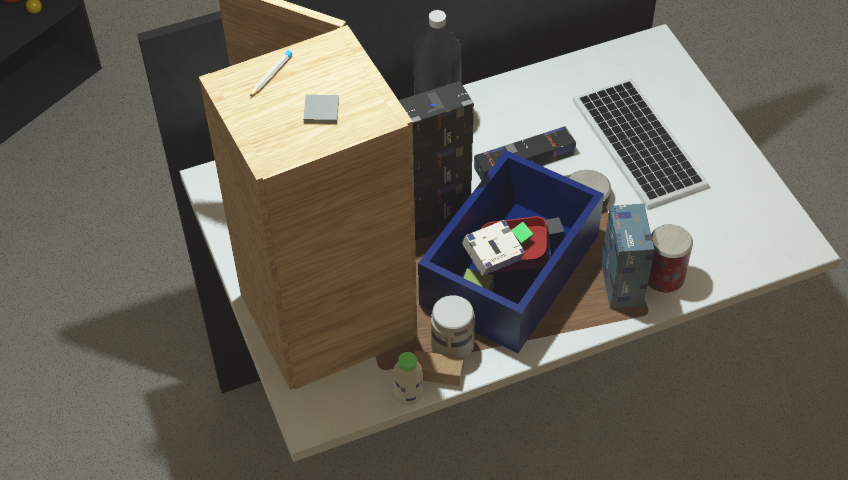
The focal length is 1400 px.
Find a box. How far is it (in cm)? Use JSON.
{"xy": [493, 247], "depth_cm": 240.1}
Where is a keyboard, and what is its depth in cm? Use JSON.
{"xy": [640, 143], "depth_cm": 267.9}
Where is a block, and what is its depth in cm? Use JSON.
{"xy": [522, 233], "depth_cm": 246.5}
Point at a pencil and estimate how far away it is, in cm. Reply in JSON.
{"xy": [271, 72], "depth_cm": 205.0}
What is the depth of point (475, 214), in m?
2.495
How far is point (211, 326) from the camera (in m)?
3.188
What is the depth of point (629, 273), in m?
2.384
